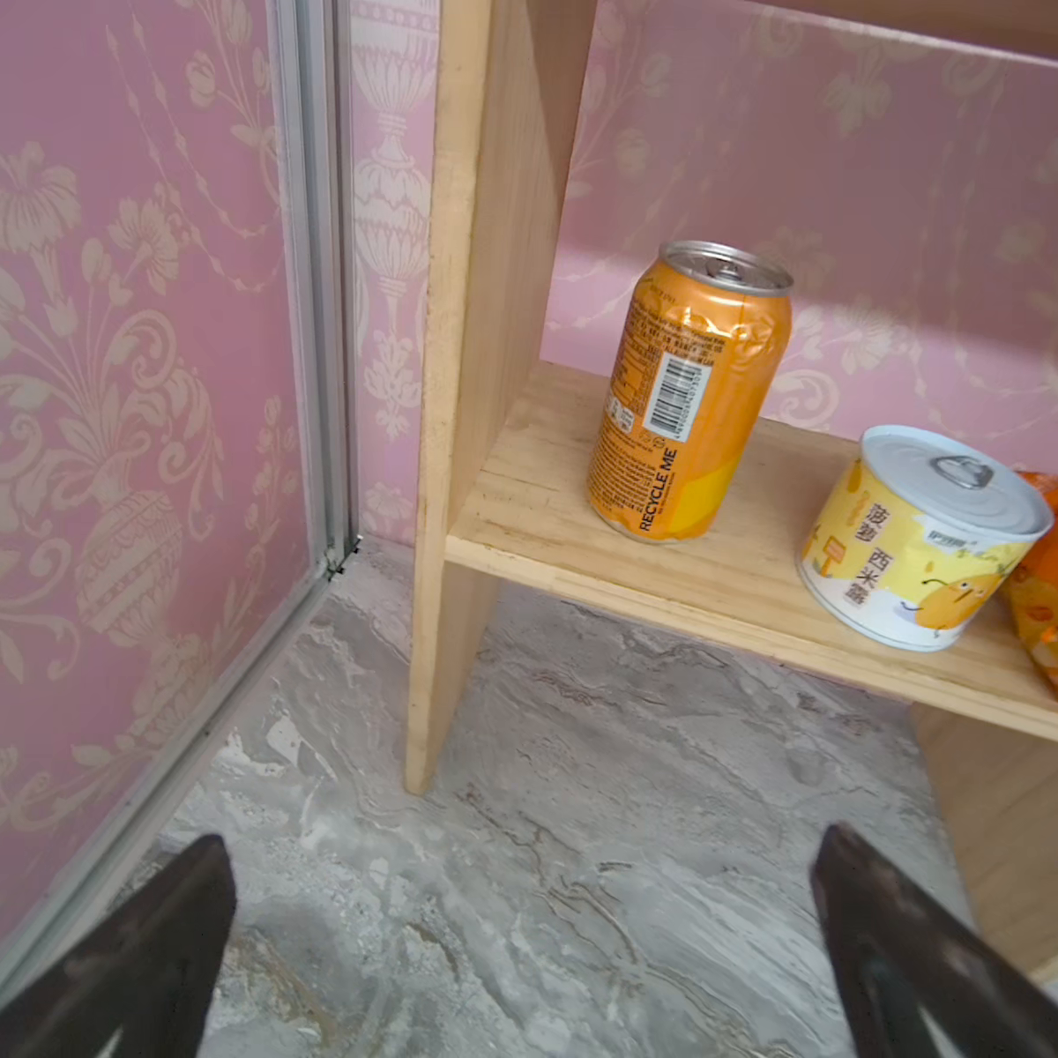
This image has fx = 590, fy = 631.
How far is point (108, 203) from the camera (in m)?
0.291
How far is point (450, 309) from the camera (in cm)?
21.3
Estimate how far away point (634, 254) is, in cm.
40.2
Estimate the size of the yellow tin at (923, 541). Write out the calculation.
Real size ≈ 9.2 cm
Edges: (870, 637), (974, 450)
Size in pixels = √((974 - 870)² + (637 - 450)²) = 214 px
